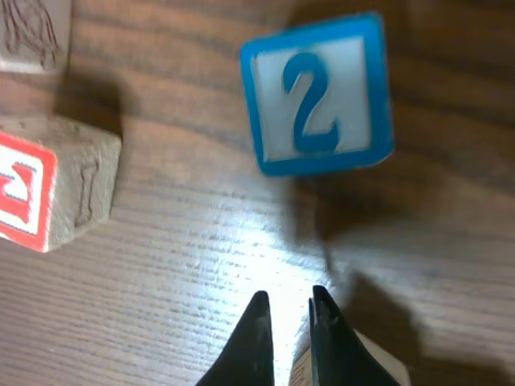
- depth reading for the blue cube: 7.1 cm
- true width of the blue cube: 2.9 cm
